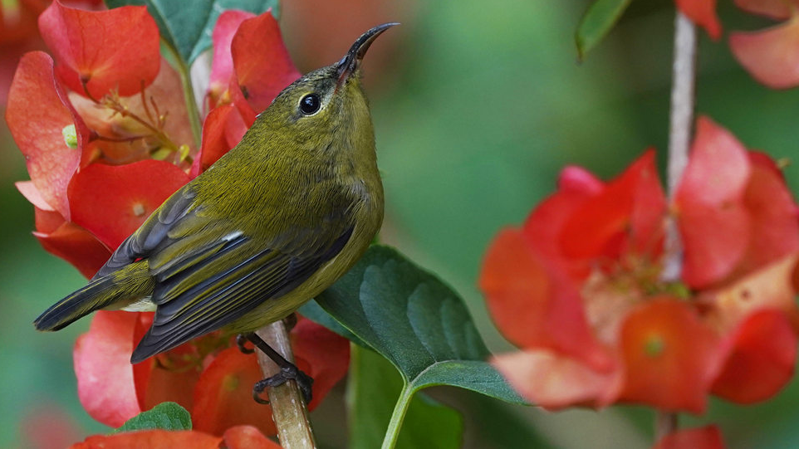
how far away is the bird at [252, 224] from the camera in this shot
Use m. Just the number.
0.308
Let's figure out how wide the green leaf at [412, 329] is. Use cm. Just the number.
3.9
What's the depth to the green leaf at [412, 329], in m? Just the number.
0.277
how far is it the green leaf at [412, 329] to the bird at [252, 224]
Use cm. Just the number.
4.5
